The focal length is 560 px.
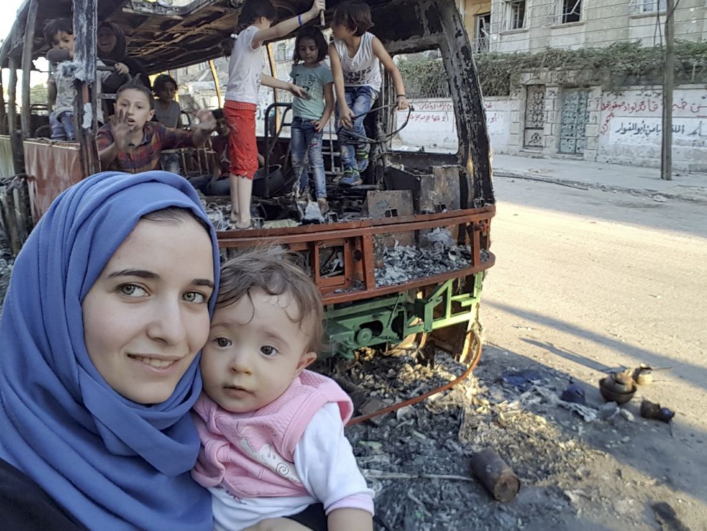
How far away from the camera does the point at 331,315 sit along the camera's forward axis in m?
2.90

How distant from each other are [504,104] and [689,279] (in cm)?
1775

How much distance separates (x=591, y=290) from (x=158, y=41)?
562cm

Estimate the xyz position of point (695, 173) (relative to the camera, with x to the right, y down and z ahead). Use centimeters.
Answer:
(999, -269, 1619)

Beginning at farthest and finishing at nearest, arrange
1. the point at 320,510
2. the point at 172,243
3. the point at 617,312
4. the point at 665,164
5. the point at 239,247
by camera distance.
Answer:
the point at 665,164 > the point at 617,312 > the point at 239,247 > the point at 320,510 > the point at 172,243

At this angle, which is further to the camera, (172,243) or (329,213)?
(329,213)

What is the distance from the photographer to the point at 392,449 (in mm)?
3156

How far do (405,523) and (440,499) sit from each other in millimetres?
248

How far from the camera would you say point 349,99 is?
4.83 meters

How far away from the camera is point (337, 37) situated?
437 cm

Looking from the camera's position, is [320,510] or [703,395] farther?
[703,395]

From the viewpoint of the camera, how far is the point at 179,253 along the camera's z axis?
111 centimetres

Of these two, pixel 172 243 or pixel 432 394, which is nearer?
pixel 172 243

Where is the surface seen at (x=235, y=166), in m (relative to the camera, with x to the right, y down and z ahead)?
(-0.83, -0.70, 3.92)

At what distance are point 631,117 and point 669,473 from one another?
1777 cm

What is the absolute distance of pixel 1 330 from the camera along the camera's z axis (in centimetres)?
107

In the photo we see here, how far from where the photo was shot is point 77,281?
1.05m

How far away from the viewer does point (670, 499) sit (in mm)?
2756

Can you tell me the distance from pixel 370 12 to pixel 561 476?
11.3 ft

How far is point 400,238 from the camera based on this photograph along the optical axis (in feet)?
11.7

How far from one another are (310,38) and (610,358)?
3.53 m

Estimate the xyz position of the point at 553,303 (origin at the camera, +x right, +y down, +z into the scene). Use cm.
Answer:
(191, 36, 535)

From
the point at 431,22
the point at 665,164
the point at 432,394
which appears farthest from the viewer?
the point at 665,164
